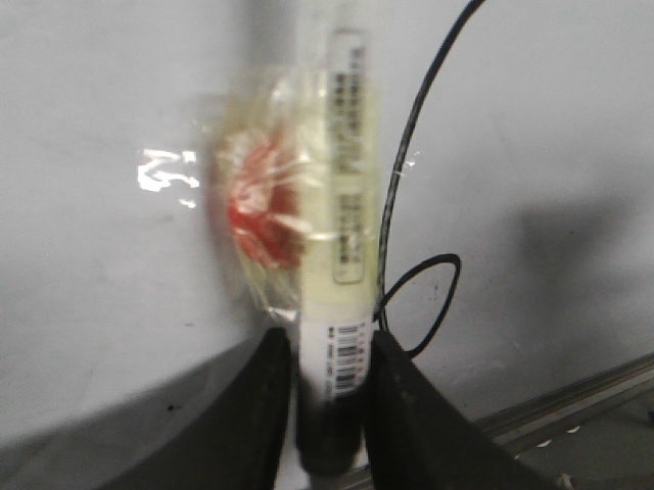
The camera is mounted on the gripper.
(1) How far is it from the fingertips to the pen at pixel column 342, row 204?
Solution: around 42mm
